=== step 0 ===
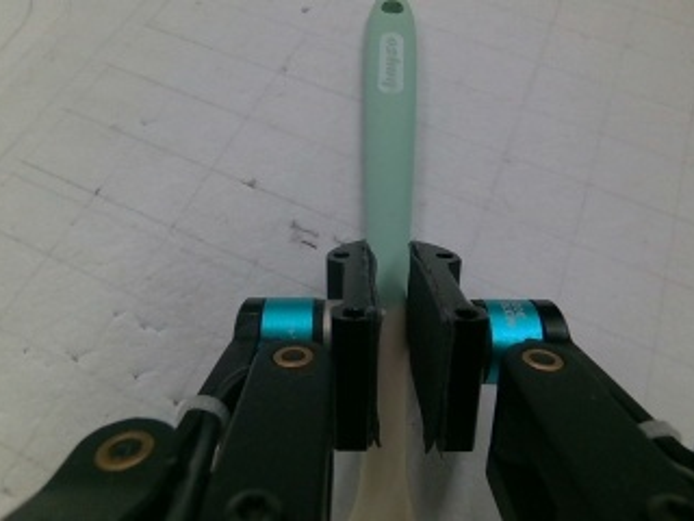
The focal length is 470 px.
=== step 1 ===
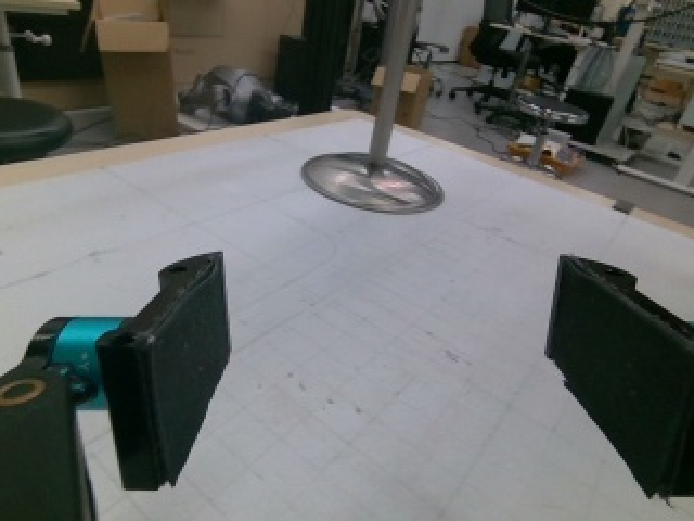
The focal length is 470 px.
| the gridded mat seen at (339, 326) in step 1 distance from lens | 28.3 centimeters |
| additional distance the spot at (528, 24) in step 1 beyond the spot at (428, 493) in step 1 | 340.8 centimeters |
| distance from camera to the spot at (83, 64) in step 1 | 227.9 centimeters |
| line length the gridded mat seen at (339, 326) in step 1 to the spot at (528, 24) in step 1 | 405.1 centimeters |
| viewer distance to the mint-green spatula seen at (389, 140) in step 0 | 13.0 centimeters |
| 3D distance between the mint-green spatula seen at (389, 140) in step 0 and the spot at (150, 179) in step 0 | 6.6 centimeters |
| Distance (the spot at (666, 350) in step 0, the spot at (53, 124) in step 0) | 17.4 centimeters |
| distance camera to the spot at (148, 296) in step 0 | 11.4 centimeters |
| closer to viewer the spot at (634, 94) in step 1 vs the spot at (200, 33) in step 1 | the spot at (200, 33) in step 1 |
